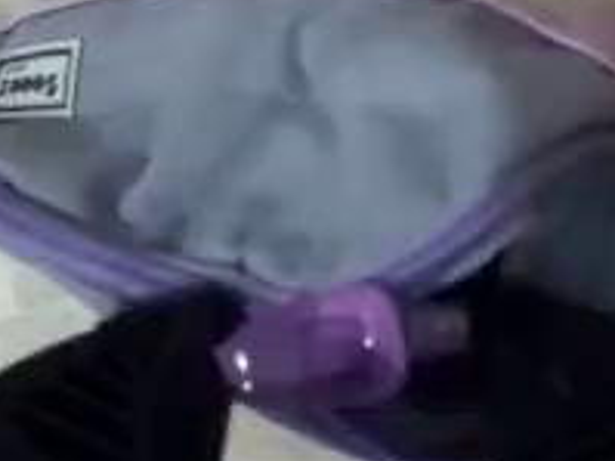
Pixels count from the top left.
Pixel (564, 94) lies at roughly 21.0 cm from the camera.
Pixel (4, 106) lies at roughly 29.6 cm from the camera.
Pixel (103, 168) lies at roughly 25.2 cm from the camera.
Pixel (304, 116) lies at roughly 22.9 cm from the camera.
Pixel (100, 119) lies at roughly 26.9 cm from the camera.
